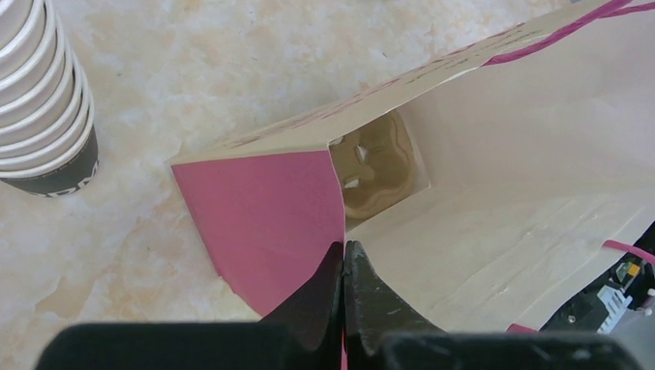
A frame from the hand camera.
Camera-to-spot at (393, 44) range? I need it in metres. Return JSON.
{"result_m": 0.510}

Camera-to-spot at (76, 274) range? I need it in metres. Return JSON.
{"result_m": 0.339}

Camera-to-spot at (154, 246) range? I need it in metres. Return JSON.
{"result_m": 0.363}

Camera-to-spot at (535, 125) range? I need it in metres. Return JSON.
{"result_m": 0.314}

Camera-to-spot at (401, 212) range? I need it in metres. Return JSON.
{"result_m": 0.422}

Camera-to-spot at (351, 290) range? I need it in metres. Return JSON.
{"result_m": 0.098}

